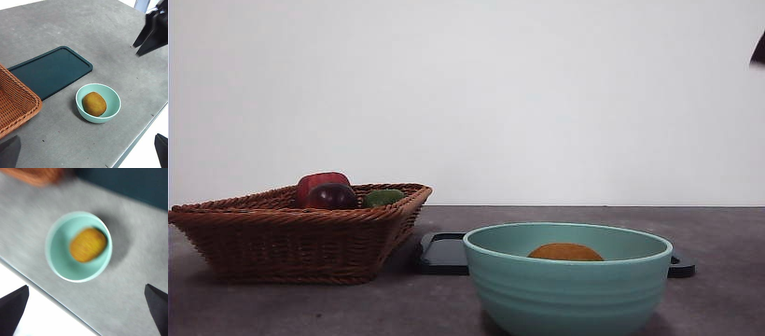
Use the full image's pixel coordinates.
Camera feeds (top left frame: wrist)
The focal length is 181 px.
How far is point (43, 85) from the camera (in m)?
0.542
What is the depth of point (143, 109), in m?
0.548
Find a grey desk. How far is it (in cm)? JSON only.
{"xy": [77, 28], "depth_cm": 80.7}
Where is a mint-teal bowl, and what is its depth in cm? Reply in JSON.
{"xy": [114, 104], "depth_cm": 49.9}
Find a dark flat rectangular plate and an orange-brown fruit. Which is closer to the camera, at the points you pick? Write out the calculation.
Dark flat rectangular plate: pixel (51, 70), depth ~ 59.0 cm
Orange-brown fruit: pixel (94, 103), depth ~ 47.5 cm
Depths: 47.5 < 59.0
Closer to the camera: orange-brown fruit
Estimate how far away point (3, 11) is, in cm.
79.7
